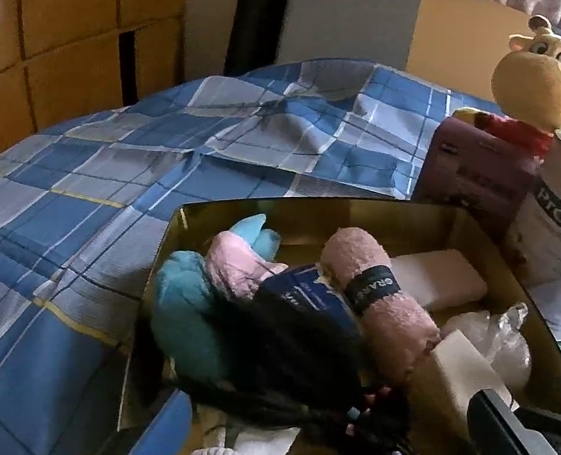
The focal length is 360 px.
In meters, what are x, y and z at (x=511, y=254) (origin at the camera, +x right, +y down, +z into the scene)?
(0.204, 0.018, 0.270)

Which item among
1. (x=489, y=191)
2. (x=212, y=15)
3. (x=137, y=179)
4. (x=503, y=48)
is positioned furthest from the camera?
(x=212, y=15)

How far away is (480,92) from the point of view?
83.3 cm

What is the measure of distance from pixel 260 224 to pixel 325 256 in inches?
2.55

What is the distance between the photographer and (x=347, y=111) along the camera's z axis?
2.027ft

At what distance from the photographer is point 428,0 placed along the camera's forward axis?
0.79 metres

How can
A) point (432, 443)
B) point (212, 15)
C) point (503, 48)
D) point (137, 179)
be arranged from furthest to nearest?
point (212, 15) > point (503, 48) > point (137, 179) > point (432, 443)

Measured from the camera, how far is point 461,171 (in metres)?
0.30

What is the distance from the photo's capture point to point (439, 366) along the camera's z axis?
171 mm

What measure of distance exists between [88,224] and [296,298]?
273mm

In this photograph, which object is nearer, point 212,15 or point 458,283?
point 458,283

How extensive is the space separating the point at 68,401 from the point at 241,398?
13.9 cm

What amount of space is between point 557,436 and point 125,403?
0.705 ft

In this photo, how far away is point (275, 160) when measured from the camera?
0.48 metres

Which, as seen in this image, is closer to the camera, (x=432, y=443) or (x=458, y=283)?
(x=432, y=443)

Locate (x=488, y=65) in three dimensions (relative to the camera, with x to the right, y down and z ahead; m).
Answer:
(0.546, -0.480, 0.798)

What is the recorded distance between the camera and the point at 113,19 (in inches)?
35.50

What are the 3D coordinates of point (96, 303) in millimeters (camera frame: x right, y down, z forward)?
(-162, 59, 277)

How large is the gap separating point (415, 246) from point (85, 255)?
1.091ft

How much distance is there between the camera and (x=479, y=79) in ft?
2.70

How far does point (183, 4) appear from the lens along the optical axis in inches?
47.25

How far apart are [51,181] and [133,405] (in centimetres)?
43.8

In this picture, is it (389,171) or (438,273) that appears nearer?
(438,273)
